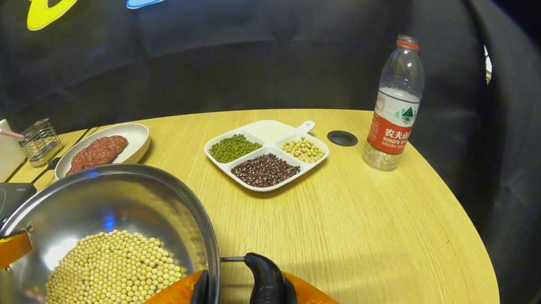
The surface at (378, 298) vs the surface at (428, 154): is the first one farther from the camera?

No

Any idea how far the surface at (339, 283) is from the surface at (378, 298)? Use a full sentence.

In the real scene, the surface at (339, 283) and the surface at (378, 298) are separated by 4.6 centimetres, point to point.

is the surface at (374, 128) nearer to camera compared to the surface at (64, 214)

No

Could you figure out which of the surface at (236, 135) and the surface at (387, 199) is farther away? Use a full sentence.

Of the surface at (236, 135) and the surface at (387, 199), the one with the larger depth is the surface at (236, 135).

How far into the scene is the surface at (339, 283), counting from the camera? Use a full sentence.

The distance between the lens and the surface at (339, 283) is 17.0 centimetres.

